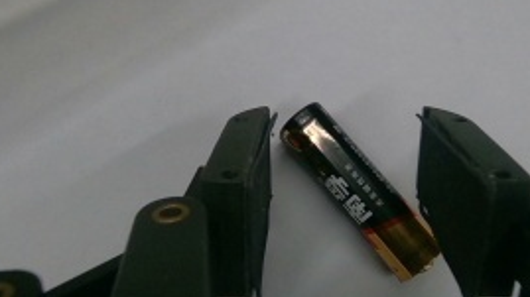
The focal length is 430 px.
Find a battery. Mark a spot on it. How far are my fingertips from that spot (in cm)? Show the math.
Where the fingertips would meet: at (338, 146), depth ≈ 11.4 cm
Battery: at (369, 201), depth ≈ 10.8 cm
Forward = object depth − fingertip depth = 10.8 − 11.4 = -0.6 cm
Right of the fingertips ≈ 0.7 cm
Down from the fingertips ≈ 1.4 cm
Total distance = √(forward² + right² + down²) = √((-0.6)² + 0.7² + 1.4²) = 1.7 cm
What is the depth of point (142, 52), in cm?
12.9
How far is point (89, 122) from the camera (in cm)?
11.8
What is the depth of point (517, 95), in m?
0.140
